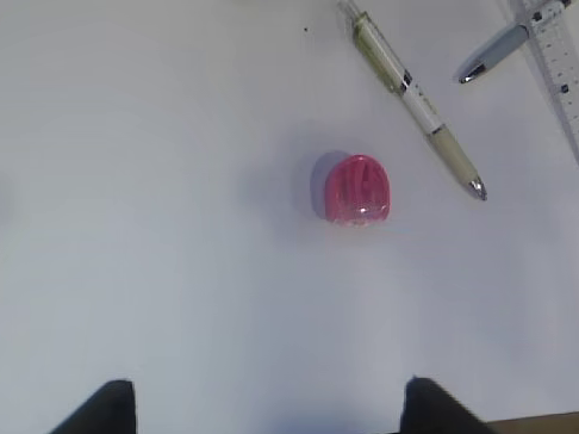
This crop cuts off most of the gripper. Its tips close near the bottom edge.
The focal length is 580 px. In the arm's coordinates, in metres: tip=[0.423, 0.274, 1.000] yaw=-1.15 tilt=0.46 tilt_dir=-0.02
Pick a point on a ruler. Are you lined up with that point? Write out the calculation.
Ruler: pixel (553, 48)
Where the gripper would land: (184, 335)
Error right in the picture: about 0.236 m
Error up in the picture: about 0.188 m
Picture right, in the arm's axes = (cos(yaw), sin(yaw)) = (cos(-1.15), sin(-1.15)) = (0.408, -0.913)
Picture up, in the arm's axes = (-sin(yaw), cos(yaw)) = (0.913, 0.408)
Move = error right * picture right + error up * picture up = 0.236 * (0.408, -0.913) + 0.188 * (0.913, 0.408) = (0.268, -0.139) m
Goal = tip + move = (0.423, 0.274) + (0.268, -0.139) = (0.691, 0.135) m
Distance to move = sqrt(0.268^2 + (-0.139)^2) = 0.302 m
Lined up (within 0.02 m)? 0.302 >= 0.02, so no
